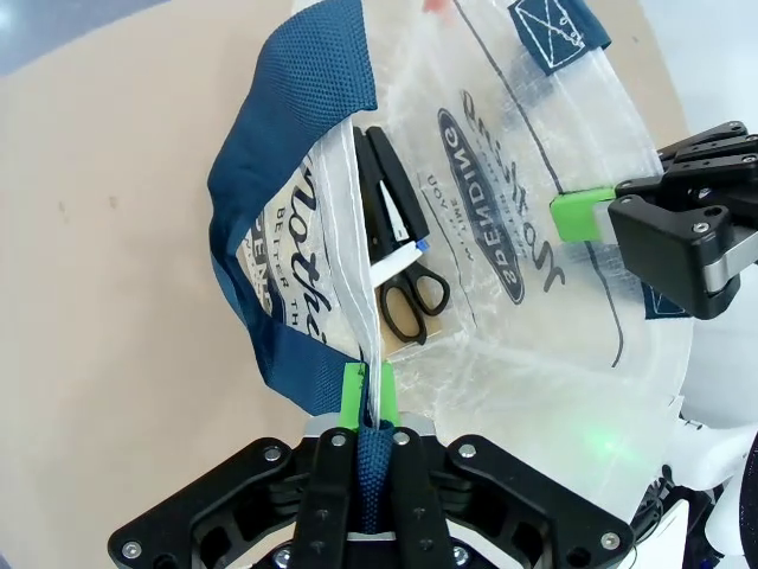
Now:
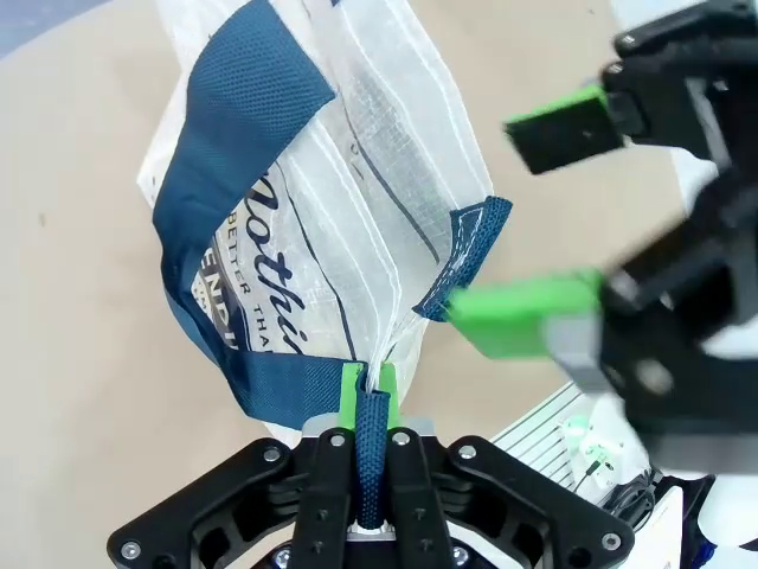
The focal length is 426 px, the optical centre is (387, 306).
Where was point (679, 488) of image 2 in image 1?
[685, 502]
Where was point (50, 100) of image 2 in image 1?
[123, 80]
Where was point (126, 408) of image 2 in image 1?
[187, 386]
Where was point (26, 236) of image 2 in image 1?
[94, 212]
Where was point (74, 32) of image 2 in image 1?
[147, 16]
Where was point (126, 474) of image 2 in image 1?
[179, 451]
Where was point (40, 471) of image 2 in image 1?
[89, 444]
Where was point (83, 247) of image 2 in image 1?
[154, 227]
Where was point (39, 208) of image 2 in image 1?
[109, 186]
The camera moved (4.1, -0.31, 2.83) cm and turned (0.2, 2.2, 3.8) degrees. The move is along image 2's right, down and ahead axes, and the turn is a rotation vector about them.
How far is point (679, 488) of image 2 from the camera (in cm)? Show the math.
In image 1: (685, 502)
Lens distortion: too large to triangulate
Estimated depth ≈ 97.0 cm
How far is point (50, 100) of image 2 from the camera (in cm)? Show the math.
In image 1: (123, 80)
Lens distortion: too large to triangulate
Estimated depth ≈ 29.2 cm
